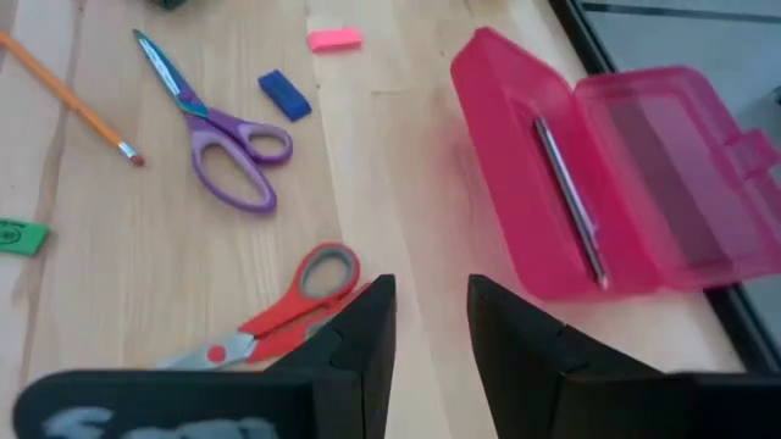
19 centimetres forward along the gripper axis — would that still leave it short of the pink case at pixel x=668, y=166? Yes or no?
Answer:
yes
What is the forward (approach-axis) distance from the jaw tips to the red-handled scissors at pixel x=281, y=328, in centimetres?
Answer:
11.5 centimetres.
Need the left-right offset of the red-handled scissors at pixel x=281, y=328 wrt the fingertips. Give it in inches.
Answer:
I'd say 3.2 inches to the left.
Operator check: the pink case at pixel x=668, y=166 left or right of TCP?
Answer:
Right, as far as I can tell.
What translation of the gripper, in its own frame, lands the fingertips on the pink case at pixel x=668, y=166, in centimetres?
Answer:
Move 25.1 centimetres to the right, 2.5 centimetres down and 27.2 centimetres forward.
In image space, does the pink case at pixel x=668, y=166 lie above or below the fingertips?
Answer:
In the picture, the pink case at pixel x=668, y=166 is above the fingertips.
